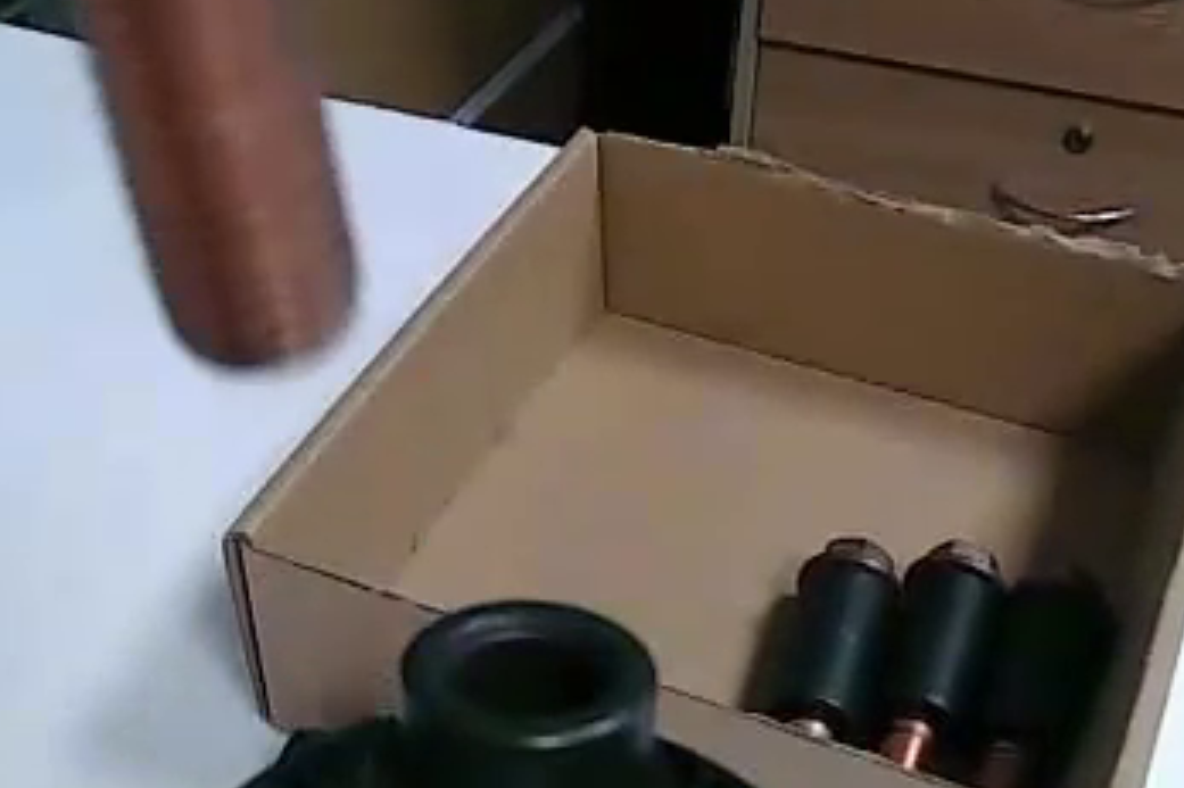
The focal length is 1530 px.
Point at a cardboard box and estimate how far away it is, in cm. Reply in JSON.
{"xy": [701, 366], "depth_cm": 37.7}
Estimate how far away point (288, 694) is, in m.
0.290
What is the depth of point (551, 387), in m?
0.371
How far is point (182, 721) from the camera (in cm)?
29.9
